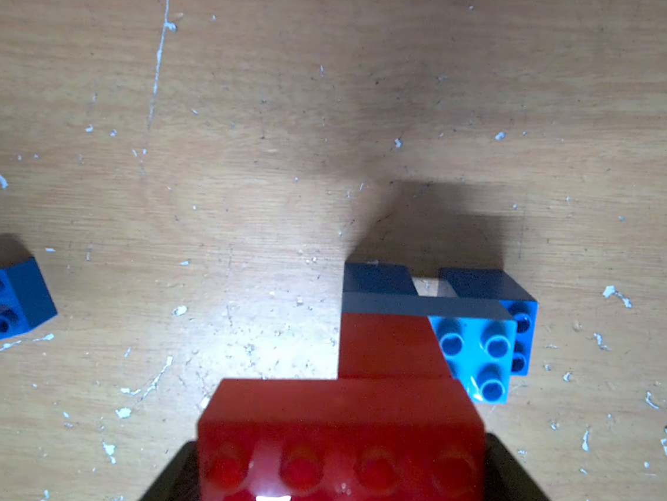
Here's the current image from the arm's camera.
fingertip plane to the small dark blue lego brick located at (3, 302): 9.4 centimeters
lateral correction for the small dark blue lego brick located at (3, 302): left
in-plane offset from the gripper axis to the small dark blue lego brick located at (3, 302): 15.8 centimeters to the left, then 2.5 centimeters down
